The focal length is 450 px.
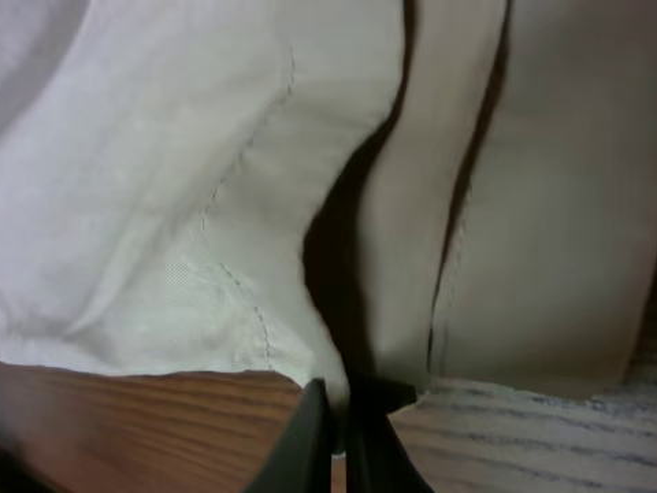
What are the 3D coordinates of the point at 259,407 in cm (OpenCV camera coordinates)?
(-2.3, 5.4, 15.0)

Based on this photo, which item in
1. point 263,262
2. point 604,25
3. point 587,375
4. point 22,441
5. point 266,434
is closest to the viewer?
point 604,25

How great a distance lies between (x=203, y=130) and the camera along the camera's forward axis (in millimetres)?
107

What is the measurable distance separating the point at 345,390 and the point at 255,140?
5.9 cm

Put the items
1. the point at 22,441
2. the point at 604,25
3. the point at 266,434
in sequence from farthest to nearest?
the point at 22,441
the point at 266,434
the point at 604,25

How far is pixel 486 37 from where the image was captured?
6.8cm

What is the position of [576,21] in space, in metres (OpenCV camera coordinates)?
(0.036, -0.033, 0.063)

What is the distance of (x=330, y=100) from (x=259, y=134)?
20 mm

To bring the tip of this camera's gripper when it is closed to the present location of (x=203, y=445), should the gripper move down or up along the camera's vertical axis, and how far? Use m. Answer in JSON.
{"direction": "down", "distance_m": 0.049}

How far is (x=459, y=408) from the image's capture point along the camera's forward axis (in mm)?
102

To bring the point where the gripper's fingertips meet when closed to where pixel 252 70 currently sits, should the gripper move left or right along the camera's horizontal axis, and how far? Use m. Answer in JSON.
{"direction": "left", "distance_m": 0.018}

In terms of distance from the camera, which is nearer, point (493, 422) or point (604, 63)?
point (604, 63)

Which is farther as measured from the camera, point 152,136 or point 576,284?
point 152,136

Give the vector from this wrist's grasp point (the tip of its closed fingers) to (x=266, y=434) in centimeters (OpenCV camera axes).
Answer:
(-2.3, 3.1, 6.0)

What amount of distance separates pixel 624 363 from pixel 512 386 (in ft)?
0.07

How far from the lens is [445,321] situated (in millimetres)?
92

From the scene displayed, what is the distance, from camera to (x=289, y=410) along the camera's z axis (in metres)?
0.14

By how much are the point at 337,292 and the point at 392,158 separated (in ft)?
0.11

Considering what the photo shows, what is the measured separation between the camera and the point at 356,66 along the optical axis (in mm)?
81

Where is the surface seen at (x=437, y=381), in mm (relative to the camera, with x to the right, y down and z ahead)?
(25, 31, 102)

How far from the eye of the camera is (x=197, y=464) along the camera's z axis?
19.6cm

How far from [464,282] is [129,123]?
0.10m

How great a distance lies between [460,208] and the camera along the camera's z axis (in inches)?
3.23

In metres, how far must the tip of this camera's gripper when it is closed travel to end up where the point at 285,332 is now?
0.03

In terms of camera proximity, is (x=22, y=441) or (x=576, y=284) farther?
(x=22, y=441)

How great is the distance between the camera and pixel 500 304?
85mm
